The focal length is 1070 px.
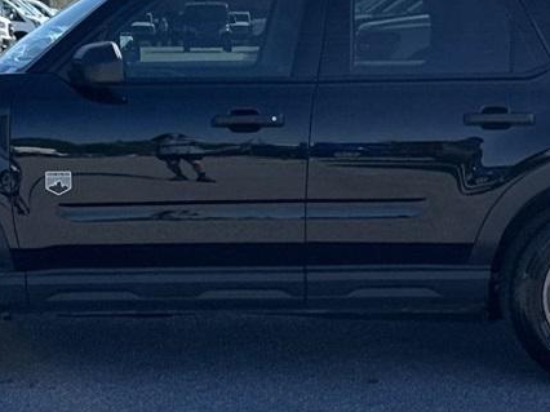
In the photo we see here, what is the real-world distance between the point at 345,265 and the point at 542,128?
1013 mm

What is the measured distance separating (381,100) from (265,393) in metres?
1.35

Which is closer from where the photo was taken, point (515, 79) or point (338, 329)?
point (515, 79)

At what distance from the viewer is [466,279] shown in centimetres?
465

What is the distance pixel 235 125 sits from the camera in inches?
174

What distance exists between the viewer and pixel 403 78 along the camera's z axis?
4557 millimetres

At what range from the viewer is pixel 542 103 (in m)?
4.57

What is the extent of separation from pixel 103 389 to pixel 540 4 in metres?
2.51

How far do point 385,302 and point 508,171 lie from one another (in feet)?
2.50

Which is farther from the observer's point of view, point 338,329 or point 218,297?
point 338,329

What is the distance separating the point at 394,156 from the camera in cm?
451

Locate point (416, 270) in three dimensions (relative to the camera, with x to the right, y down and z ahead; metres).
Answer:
(0.60, 0.27, 4.62)

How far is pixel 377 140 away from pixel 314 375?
1.14 m

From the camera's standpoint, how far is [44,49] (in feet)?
14.9

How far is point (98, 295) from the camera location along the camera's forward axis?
450 centimetres

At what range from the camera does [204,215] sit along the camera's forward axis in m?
4.47

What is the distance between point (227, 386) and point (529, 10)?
2086mm

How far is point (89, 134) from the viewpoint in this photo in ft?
14.4

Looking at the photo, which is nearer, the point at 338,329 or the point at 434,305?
the point at 434,305

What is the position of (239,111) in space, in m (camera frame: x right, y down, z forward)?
(-0.15, -0.39, 4.41)

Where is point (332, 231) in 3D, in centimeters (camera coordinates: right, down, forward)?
(24, 11, 453)
